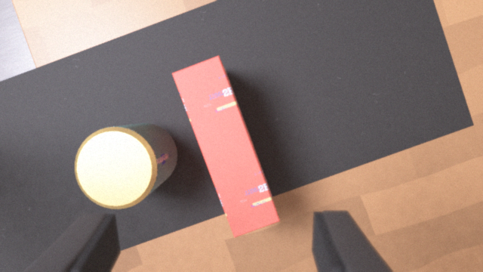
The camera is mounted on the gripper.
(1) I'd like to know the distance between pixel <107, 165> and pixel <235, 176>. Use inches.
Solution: 4.4
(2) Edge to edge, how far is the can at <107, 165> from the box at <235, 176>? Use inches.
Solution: 1.6
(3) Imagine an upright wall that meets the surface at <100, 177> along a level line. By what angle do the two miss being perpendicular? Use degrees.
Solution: 0
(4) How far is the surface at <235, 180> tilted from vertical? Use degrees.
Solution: 90
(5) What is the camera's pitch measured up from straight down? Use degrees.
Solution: 4
